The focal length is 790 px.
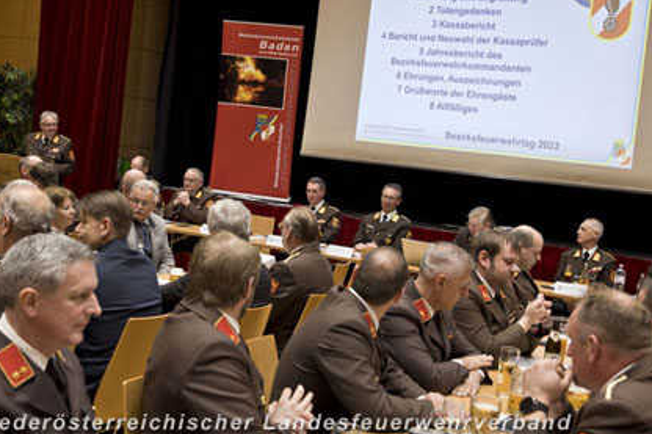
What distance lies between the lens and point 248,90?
32.3ft

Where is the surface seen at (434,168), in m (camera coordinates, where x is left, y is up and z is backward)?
(-1.21, 0.54, -8.77)

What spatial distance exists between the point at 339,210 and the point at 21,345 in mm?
7508

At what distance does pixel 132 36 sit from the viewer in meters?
10.4

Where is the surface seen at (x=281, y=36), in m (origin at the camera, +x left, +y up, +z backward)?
(0.55, 2.24, -9.72)

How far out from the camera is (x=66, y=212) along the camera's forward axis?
4666 mm

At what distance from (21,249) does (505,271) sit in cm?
289

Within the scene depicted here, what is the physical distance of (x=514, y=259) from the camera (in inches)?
174

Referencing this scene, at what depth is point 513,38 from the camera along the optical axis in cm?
824

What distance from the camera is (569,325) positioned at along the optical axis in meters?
2.38

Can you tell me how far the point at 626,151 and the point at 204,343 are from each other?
6627 mm

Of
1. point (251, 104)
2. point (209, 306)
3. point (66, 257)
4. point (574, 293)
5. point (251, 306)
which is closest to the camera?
point (66, 257)

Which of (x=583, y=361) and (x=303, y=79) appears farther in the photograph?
(x=303, y=79)

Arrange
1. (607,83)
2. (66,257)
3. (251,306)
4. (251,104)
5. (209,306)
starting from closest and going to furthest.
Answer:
1. (66,257)
2. (209,306)
3. (251,306)
4. (607,83)
5. (251,104)

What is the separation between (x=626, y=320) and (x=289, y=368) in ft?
3.83

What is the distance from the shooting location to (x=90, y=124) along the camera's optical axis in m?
10.1

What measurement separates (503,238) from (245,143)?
19.4ft

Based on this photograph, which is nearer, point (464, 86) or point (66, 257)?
point (66, 257)

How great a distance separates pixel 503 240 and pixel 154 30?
7621 mm

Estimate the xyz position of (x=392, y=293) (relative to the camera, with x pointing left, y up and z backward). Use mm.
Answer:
(-248, -284, -2969)

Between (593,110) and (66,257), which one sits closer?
(66,257)

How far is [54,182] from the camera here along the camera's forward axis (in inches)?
223

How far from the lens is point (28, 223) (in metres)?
3.32
